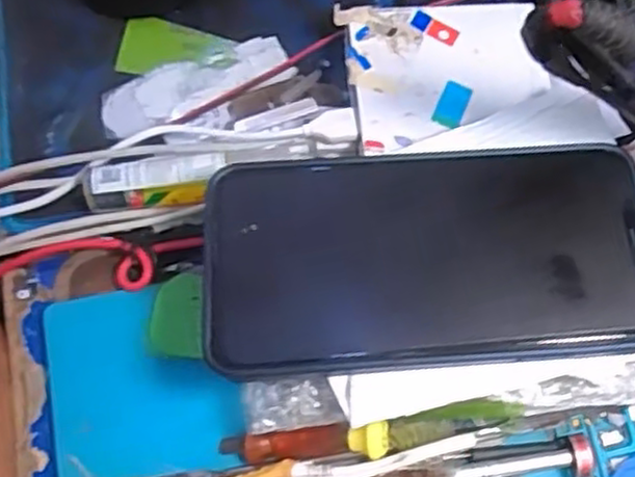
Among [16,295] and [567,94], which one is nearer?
[567,94]

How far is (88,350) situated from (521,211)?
18.1cm

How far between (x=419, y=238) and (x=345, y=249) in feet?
0.087

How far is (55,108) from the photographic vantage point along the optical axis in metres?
0.358

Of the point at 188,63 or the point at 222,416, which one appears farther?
the point at 188,63

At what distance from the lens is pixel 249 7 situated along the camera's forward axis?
36.9 centimetres

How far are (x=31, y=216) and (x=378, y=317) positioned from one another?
0.170m

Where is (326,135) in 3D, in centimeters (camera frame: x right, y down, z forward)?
(0.5, -4.3, 31.6)

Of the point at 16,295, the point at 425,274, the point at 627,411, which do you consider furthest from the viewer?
the point at 16,295

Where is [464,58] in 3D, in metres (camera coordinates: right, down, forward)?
(0.065, -0.079, 0.320)

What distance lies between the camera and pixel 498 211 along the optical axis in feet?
0.856

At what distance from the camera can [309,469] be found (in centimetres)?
27.9

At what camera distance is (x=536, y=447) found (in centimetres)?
29.0

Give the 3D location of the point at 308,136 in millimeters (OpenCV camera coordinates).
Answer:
(-3, -43, 317)

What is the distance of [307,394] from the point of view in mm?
274

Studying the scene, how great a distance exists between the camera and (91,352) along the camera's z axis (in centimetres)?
31.0

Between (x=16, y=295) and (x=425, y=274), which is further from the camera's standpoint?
(x=16, y=295)

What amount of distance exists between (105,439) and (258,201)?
11.6 centimetres

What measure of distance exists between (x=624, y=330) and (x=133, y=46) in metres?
0.258

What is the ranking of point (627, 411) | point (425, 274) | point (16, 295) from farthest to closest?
1. point (16, 295)
2. point (627, 411)
3. point (425, 274)

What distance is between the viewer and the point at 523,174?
266 mm

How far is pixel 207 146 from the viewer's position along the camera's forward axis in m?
0.328
